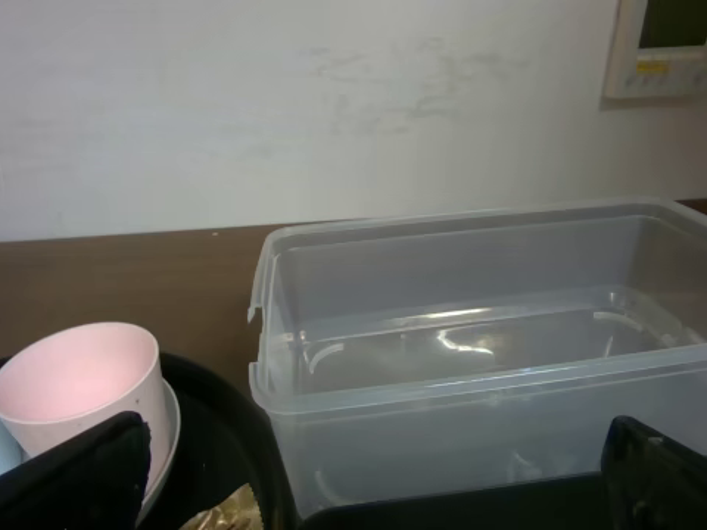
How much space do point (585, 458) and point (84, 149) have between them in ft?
1.98

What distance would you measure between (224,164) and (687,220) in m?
0.49

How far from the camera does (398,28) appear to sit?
531 millimetres

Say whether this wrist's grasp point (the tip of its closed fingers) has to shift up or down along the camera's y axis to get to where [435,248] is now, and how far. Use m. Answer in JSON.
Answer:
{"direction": "up", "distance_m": 0.048}

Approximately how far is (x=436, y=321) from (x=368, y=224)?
0.11 meters

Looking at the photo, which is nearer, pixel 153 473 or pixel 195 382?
pixel 153 473

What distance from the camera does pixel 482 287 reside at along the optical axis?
1.318 feet

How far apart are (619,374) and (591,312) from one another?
0.22m

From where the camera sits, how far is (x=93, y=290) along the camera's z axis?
506 mm

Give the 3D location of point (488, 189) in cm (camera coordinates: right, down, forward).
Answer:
(18.0, -10.1, 63.0)

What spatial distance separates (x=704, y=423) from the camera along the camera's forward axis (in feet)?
0.84

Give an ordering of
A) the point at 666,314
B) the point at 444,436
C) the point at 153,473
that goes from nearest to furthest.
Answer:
the point at 444,436, the point at 153,473, the point at 666,314

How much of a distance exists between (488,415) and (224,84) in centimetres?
48.1

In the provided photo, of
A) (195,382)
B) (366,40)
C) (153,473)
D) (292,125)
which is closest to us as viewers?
(153,473)

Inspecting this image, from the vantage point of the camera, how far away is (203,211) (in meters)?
0.62

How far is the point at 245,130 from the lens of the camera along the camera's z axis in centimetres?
57.9

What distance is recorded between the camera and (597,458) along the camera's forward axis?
0.25 metres

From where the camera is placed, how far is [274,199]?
0.62 meters

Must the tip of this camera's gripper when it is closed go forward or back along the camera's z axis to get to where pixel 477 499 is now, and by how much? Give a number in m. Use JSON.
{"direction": "forward", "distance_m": 0.136}

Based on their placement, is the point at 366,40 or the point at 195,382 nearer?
the point at 195,382

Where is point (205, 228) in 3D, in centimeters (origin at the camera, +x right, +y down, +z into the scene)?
(-19.4, -4.8, 63.6)

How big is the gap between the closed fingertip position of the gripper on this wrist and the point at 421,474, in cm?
16.5

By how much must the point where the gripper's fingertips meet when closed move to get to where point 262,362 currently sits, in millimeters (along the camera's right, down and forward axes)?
(-45, 11, 129)

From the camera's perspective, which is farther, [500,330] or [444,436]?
[500,330]

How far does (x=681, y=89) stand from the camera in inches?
22.39

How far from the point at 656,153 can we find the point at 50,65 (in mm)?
745

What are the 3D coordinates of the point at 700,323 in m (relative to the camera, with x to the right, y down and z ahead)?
(0.263, 0.044, 0.349)
